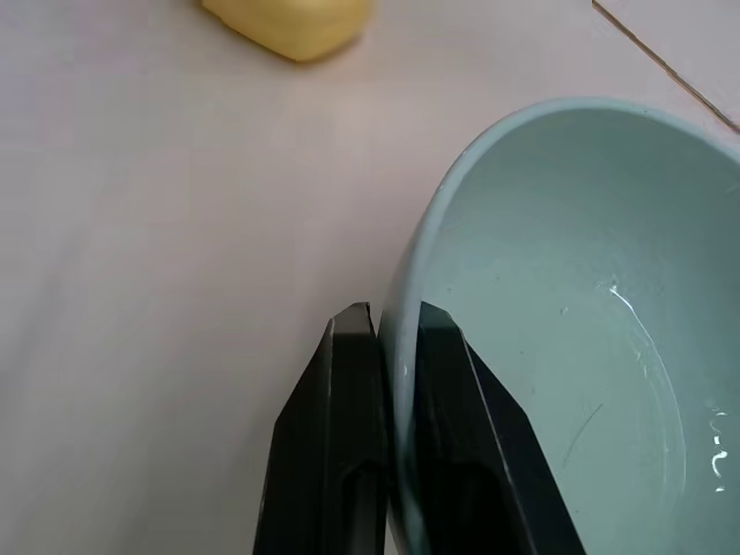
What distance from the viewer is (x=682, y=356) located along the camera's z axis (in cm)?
14.0

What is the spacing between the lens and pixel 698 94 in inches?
10.85

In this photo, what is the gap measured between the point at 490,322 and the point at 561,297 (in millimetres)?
25

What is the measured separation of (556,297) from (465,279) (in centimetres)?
3.3

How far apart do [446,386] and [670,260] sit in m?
0.110

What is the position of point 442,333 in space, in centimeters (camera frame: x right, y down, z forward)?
(1.2, 0.9, 7.2)

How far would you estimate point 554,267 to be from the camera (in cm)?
13.3

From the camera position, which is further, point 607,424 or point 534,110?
point 607,424

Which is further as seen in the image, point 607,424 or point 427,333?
point 607,424

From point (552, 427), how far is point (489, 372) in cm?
7.3

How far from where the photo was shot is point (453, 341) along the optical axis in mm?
71

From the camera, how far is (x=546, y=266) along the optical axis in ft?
0.432

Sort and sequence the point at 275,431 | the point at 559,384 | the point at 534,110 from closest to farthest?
the point at 275,431
the point at 534,110
the point at 559,384

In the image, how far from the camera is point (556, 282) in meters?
0.134

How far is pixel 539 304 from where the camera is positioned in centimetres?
13.1

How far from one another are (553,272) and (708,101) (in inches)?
8.47

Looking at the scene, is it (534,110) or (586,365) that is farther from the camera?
(586,365)

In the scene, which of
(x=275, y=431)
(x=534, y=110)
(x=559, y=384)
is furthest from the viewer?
(x=559, y=384)

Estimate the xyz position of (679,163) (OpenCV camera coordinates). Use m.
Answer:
(0.077, -0.028, 0.111)

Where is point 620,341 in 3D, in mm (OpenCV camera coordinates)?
(79, 20, 139)

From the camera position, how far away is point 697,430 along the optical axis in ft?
0.448

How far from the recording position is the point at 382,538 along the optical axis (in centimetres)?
5.5
